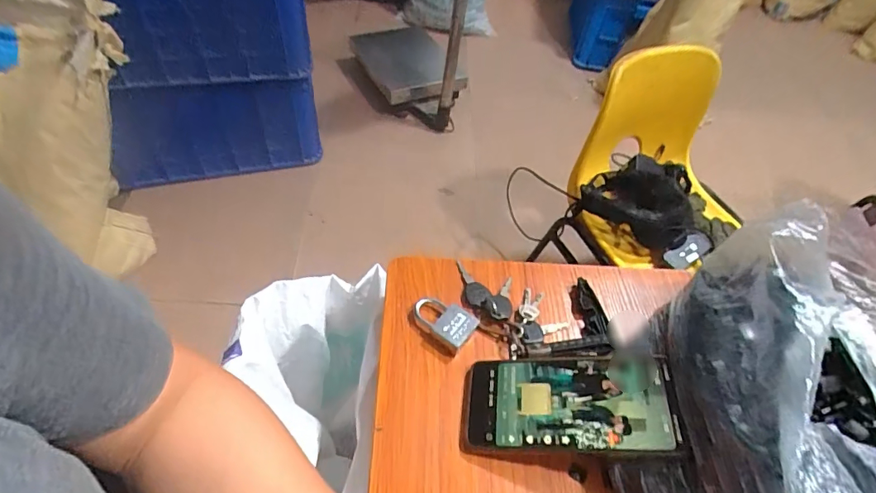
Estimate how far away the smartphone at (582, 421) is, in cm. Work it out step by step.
Edges: (462, 408), (674, 409)
Actual size across the view: about 17.2 cm
Size in the image = sqrt((674 - 462)^2 + (409 - 408)^2) = 212 px
Focal length: about 460 px
Distance = focal length * actual size / size in the image = 460 * 17.2 / 212 = 37.3 cm
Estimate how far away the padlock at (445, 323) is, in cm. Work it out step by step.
Edges: (416, 301), (469, 337)
Actual size across the view: about 6.1 cm
Size in the image = sqrt((469 - 416)^2 + (337 - 301)^2) = 64 px
Distance = focal length * actual size / size in the image = 460 * 6.1 / 64 = 43.8 cm
